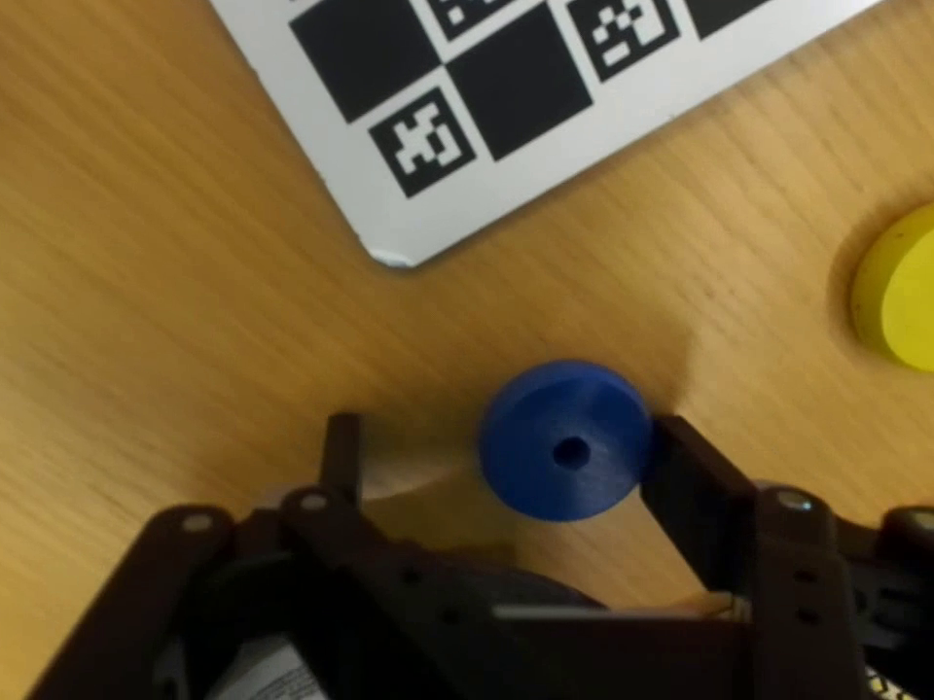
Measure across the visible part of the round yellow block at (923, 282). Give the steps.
Physical size ≈ 3.4 cm
Opposite edges: (923, 206), (923, 371)
Size in the image = 371 - 206 = 165 px
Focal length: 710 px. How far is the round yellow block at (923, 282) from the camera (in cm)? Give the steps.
Depth = focal length × physical size / size in the image = 710 × 3.4 / 165 = 14.6 cm
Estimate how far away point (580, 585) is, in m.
0.183
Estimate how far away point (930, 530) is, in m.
0.111
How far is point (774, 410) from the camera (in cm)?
16.4
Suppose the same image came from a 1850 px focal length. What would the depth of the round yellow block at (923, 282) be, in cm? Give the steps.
Depth = focal length × physical size / size in the image = 1850 × 3.4 / 165 = 38.1 cm
